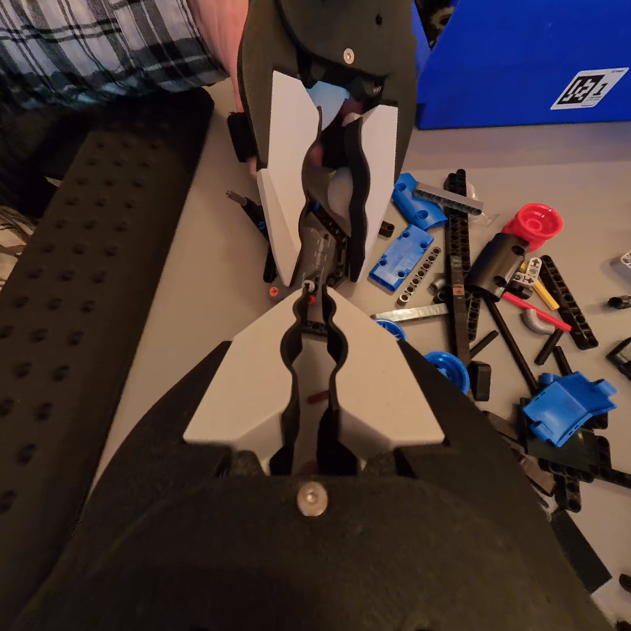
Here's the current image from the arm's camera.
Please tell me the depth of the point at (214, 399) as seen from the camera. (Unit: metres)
0.073 m
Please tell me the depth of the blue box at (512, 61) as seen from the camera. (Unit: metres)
0.204 m
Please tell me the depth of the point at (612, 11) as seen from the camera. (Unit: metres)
0.178 m
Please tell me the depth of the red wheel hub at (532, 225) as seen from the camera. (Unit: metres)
0.203 m
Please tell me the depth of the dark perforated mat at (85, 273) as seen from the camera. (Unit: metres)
0.184 m
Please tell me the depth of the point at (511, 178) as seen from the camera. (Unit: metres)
0.236 m
